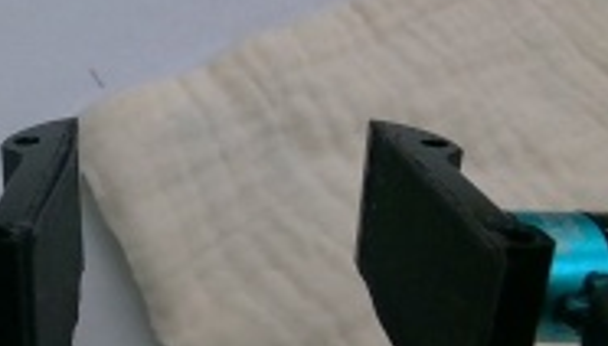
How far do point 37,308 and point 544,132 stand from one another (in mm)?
153

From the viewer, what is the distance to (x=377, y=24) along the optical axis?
196 mm

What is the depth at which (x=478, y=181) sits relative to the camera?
17.8 centimetres

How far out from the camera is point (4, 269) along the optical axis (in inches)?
2.68

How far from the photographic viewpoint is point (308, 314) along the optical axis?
0.474 ft

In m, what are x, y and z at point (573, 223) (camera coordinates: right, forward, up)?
(0.030, 0.088, -0.006)

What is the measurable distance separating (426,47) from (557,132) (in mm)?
39

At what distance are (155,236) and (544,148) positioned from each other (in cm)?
10.4

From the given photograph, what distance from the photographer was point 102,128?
14.9 cm

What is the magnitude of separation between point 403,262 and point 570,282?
0.065 ft

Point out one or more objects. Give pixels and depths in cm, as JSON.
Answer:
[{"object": "cloth", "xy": [606, 47], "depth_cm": 22.4}]

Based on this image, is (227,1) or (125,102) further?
(227,1)

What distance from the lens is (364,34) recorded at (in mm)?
192

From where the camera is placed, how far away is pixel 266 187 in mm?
156

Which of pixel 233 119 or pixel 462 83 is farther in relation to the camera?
pixel 462 83

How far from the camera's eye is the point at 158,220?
0.142 meters

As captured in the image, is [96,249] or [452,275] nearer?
[452,275]

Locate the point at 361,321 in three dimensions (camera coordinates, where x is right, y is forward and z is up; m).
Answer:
(0.010, 0.148, -0.029)
